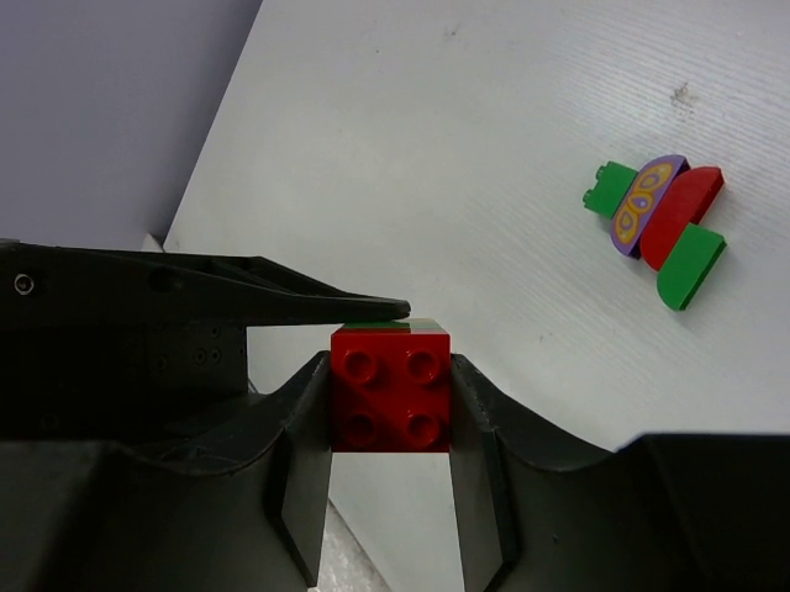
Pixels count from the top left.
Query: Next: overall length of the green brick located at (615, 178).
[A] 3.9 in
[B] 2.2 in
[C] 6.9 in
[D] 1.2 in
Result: [D]
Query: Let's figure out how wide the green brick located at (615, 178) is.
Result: 0.7 in.
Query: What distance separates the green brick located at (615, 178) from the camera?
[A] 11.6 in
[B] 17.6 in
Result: [A]
